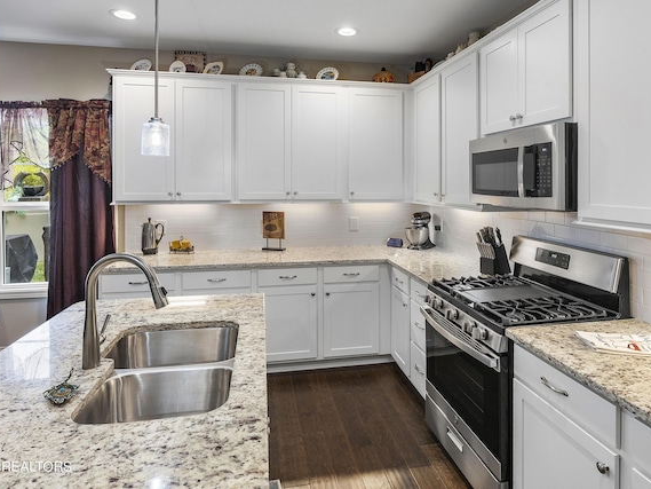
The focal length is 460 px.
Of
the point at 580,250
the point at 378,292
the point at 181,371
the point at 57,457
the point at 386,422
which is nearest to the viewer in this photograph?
the point at 57,457

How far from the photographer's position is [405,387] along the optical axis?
335cm

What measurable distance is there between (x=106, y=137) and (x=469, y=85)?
2.78 metres

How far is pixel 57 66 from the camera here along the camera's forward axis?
3734 mm

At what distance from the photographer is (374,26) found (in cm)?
333

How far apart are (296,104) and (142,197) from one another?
1.44 metres

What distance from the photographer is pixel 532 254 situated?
2.56m

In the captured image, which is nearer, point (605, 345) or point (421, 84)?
point (605, 345)

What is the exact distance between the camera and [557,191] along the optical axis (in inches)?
78.4

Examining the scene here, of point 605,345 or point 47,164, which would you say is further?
point 47,164

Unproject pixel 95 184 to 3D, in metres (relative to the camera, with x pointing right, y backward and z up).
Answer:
(-1.84, -3.72, 0.48)

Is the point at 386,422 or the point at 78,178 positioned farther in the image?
the point at 78,178

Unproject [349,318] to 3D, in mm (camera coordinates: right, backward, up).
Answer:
(194, -3690, -596)

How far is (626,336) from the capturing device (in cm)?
168

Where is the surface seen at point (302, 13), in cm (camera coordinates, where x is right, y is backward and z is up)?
(-15, -307, 154)

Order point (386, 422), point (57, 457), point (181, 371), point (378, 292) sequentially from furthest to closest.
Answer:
point (378, 292), point (386, 422), point (181, 371), point (57, 457)

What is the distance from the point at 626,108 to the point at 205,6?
2503 mm

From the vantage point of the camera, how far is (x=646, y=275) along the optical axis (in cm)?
189

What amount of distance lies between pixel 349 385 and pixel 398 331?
1.79 feet

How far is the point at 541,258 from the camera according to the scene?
97.2 inches

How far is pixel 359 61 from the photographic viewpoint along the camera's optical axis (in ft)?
13.7

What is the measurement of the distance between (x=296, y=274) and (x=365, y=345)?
818mm

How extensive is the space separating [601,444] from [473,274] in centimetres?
166
